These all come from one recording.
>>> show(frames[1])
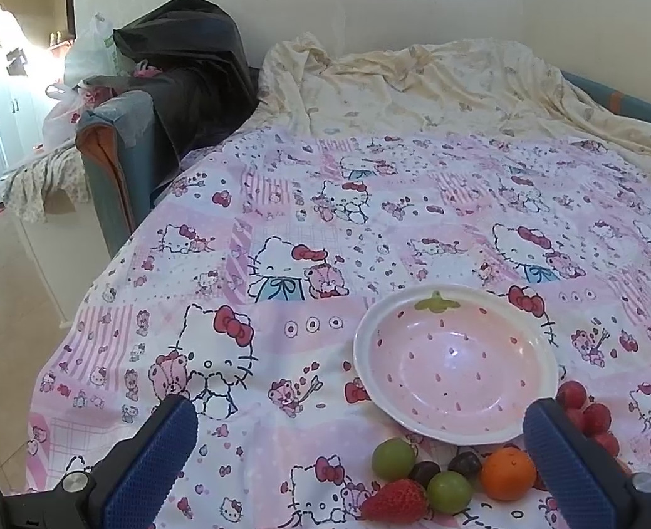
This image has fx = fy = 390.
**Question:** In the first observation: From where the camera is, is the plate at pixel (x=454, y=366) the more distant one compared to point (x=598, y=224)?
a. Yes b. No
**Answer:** b. No

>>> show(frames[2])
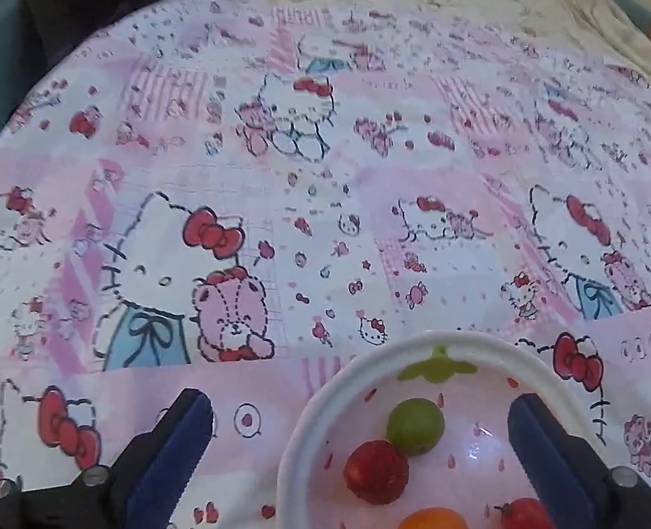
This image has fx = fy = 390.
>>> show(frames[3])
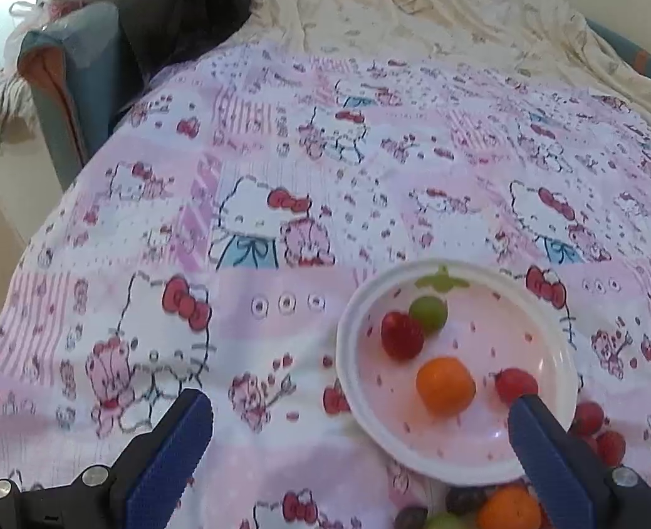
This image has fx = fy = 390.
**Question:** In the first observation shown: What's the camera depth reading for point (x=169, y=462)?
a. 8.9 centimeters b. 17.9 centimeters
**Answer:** a. 8.9 centimeters

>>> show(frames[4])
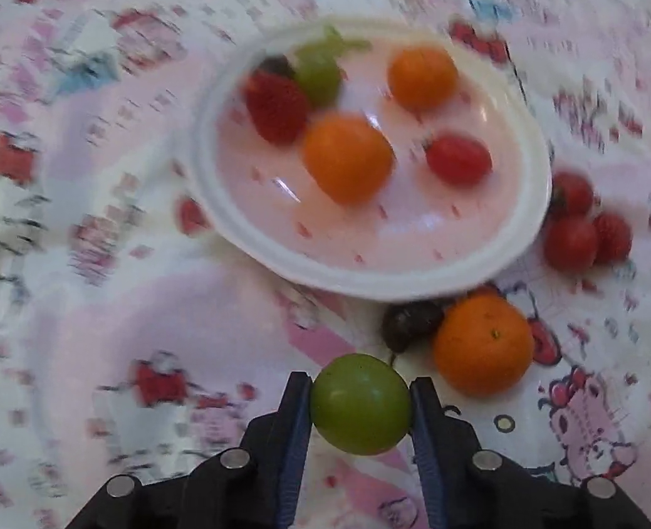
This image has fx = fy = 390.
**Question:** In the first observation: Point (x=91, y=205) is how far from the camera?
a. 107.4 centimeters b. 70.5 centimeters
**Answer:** b. 70.5 centimeters

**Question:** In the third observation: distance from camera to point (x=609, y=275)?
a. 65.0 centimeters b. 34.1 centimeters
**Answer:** b. 34.1 centimeters

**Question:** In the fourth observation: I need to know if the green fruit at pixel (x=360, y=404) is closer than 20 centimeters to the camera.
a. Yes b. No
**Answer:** a. Yes

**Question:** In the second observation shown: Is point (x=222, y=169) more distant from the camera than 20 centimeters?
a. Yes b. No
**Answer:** a. Yes

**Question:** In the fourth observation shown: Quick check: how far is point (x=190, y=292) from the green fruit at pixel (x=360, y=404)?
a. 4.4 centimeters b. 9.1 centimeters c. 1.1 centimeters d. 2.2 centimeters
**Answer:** b. 9.1 centimeters

